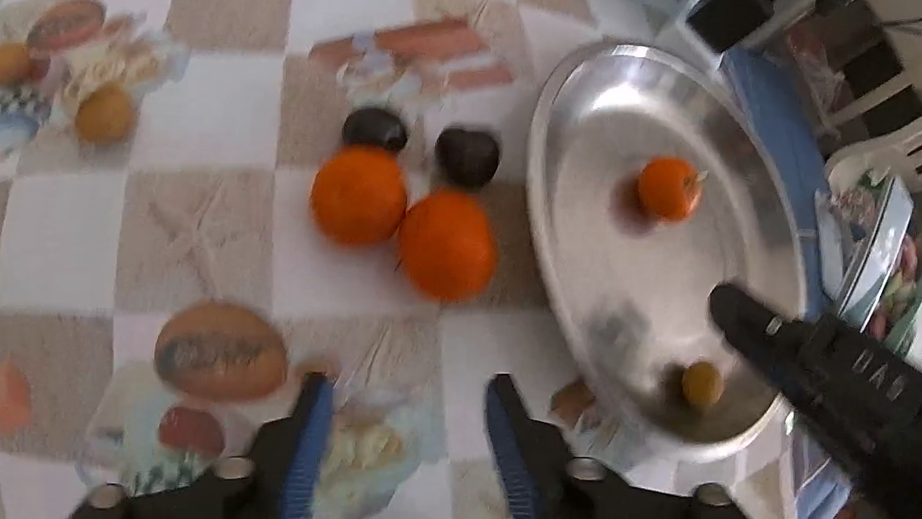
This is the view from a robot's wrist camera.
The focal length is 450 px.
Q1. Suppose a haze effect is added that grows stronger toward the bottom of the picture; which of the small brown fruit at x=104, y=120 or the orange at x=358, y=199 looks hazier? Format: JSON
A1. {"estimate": "the orange"}

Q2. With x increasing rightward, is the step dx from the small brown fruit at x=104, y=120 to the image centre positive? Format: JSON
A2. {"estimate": "yes"}

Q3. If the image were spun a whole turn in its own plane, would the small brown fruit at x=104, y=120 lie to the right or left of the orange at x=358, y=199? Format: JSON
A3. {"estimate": "left"}

